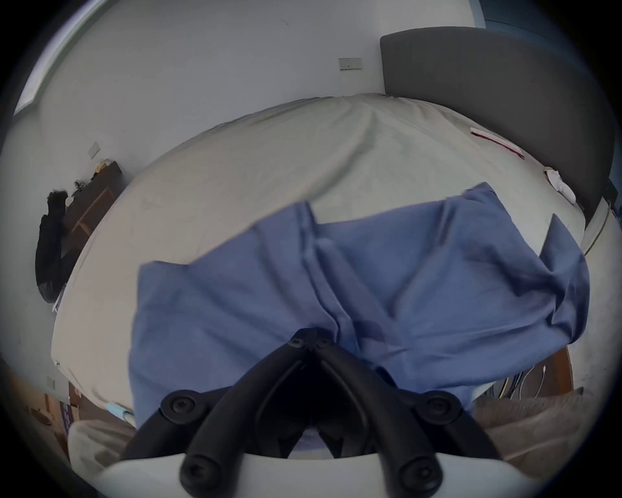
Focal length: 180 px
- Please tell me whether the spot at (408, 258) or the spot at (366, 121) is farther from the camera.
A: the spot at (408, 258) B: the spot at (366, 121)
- B
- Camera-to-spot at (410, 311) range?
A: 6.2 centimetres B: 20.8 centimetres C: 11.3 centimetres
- C
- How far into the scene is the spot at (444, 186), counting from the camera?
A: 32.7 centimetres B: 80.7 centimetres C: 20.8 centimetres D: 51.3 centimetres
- C
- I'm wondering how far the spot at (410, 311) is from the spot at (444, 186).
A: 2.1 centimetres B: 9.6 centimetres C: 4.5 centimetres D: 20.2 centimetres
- D
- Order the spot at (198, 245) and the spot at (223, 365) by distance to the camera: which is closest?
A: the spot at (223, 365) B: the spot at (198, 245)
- A
